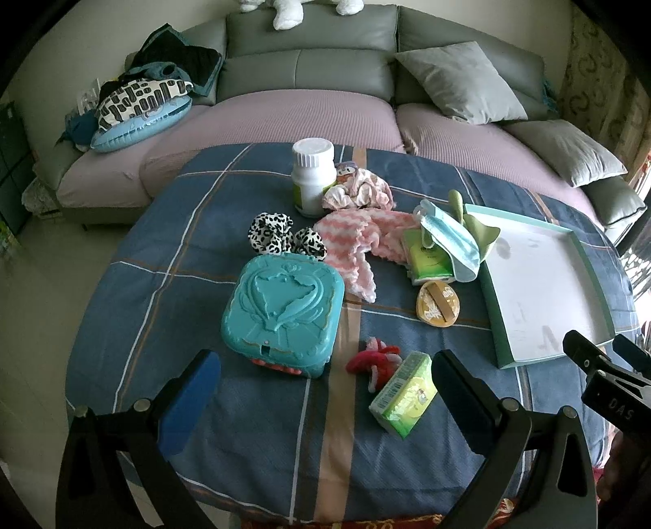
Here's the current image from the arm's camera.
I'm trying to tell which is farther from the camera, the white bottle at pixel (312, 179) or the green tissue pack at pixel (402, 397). the white bottle
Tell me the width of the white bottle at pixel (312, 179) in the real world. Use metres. 0.056 m
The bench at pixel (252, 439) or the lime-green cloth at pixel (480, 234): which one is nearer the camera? the bench
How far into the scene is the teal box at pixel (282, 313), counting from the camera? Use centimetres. 16.6 cm
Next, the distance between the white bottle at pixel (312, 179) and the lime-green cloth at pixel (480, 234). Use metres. 0.227 m
